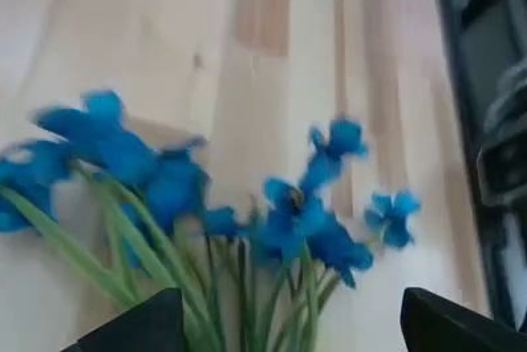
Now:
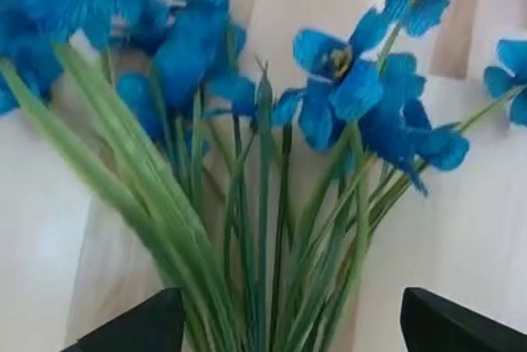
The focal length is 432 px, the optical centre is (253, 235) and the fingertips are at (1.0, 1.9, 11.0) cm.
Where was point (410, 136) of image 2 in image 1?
[341, 246]
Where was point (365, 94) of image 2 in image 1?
[316, 217]
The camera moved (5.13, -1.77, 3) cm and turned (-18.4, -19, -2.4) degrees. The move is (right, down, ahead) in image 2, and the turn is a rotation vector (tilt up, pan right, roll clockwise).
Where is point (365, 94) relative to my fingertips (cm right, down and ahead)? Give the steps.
Same point in image 1: (316, 217)
Lens distortion: small
Corrected for the turn = (316, 217) rotated by (18.4, 19, 2.4) degrees = (493, 65)
Parallax in x = 493 - 365 = 128 px
Pixels from centre = 493 - 253 = 240 px
Depth = (focal length * move right - pixels from centre * move ahead) / parallax = (432 * 5.13 - 240 * 3) / 128 = (2216.16 - 720) / 128 = 1496.16 / 128 = 11.7 cm
Right of the camera = (x - centre x) * depth / focal length = (365 - 253) * 11.7 / 432 = 3.0 cm
Down from the camera = (y - centre y) * depth / focal length = (94 - 235) * 11.7 / 432 = -3.8 cm
From the fingertips = (right, down, depth) - fingertips = (3.0, -3.8, 11.7) - (1.0, 1.9, 11.0) = (2.0, -5.7, 0.7) cm
If I closed now, would that point be between the fingertips? no
